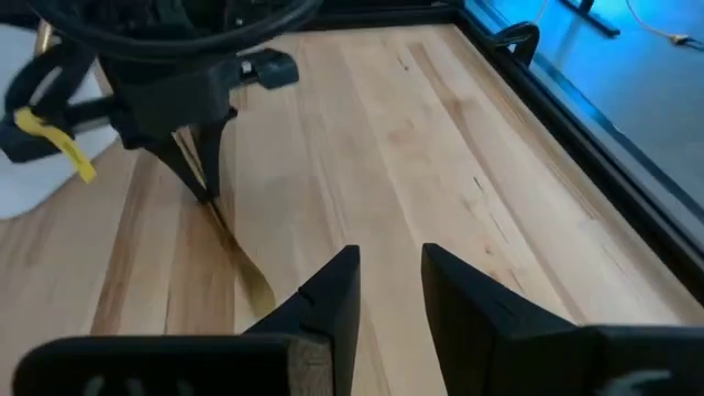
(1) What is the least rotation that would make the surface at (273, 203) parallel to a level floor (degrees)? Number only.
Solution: 0
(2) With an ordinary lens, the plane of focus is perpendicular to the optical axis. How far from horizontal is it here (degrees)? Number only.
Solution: 41
